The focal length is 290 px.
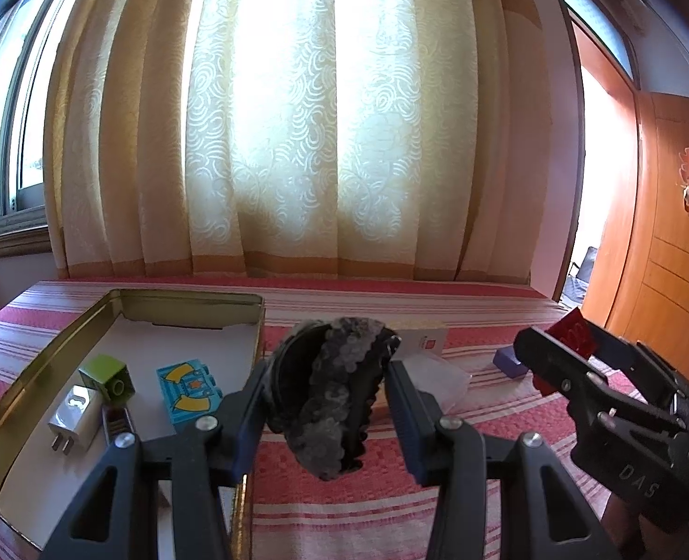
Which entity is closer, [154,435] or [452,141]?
[154,435]

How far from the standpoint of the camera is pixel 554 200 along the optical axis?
0.64 metres

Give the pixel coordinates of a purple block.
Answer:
[511, 361]

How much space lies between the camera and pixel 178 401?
0.15 m

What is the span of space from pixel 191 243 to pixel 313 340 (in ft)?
1.33

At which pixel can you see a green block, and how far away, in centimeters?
[108, 377], 15.4 centimeters

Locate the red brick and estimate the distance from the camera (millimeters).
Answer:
(571,333), 123 millimeters

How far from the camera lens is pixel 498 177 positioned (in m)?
0.49

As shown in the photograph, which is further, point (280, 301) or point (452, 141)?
point (452, 141)

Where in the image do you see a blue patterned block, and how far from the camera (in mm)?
(188, 391), 167 mm

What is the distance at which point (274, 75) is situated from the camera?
365 mm

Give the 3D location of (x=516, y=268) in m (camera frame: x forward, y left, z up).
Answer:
(0.618, -0.428, 0.034)

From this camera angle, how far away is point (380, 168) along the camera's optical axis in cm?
45.3

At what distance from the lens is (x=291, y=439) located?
93 mm

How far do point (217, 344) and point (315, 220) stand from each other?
0.26m

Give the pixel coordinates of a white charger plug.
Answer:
[74, 411]

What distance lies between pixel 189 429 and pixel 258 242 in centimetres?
43.5

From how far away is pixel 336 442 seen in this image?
3.51 inches

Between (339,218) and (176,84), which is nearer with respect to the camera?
(176,84)

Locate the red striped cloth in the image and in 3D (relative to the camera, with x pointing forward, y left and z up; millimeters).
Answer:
[384, 514], at (132, -27, -145)

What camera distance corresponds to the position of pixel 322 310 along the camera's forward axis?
1.292ft

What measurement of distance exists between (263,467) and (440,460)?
144mm

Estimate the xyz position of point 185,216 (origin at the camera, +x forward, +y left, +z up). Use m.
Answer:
(0.407, 0.256, 0.106)
